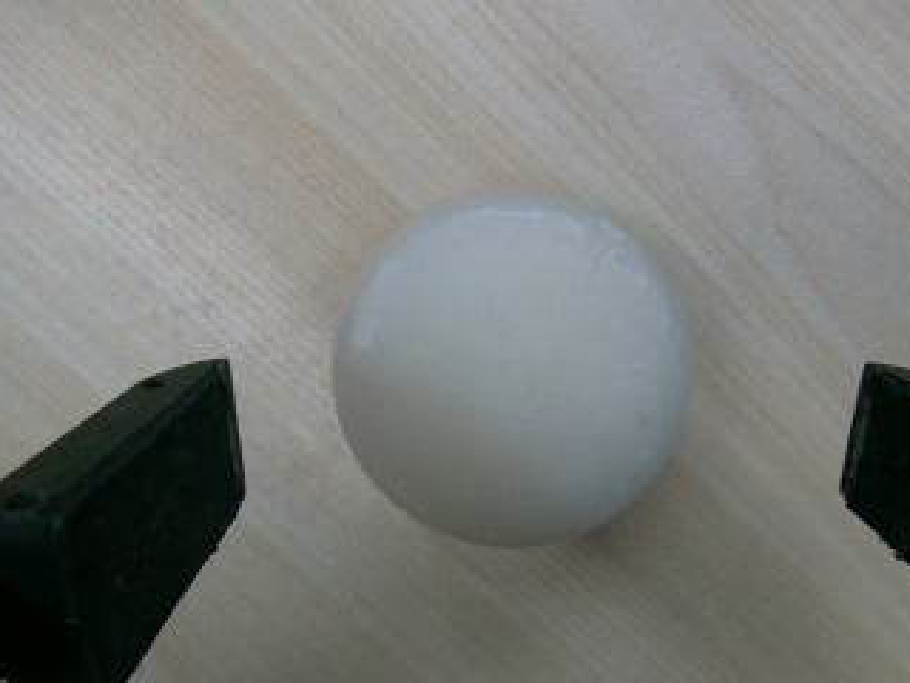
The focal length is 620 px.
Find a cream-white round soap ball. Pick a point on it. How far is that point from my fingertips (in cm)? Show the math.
Where the fingertips would meet: at (534, 377), depth ≈ 11.2 cm
Cream-white round soap ball: at (513, 357), depth ≈ 10.9 cm
Ahead = object depth − fingertip depth = 10.9 − 11.2 = -0.3 cm
Right of the fingertips ≈ -0.4 cm
Down from the fingertips ≈ -0.4 cm
Total distance = √(ahead² + right² + down²) = √((-0.3)² + (-0.4)² + (-0.4)²) = 0.6 cm
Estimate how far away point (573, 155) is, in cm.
13.7
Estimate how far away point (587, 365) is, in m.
0.11
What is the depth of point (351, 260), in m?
0.14
